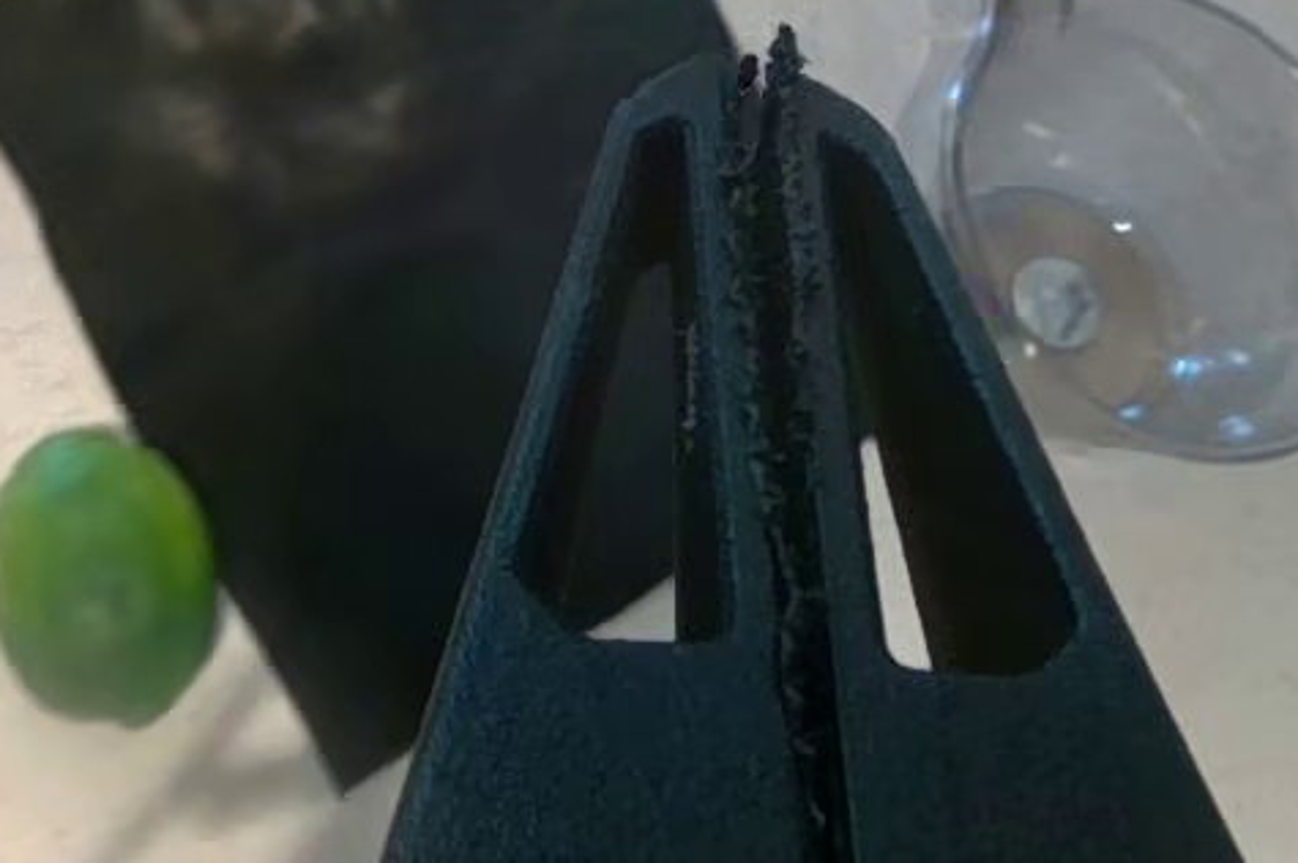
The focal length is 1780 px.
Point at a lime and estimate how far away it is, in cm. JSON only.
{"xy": [99, 572], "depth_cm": 46.0}
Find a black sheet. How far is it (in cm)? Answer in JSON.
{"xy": [345, 129], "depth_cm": 57.7}
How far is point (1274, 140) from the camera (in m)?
0.616
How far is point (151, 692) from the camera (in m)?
0.477
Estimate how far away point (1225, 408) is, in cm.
59.9
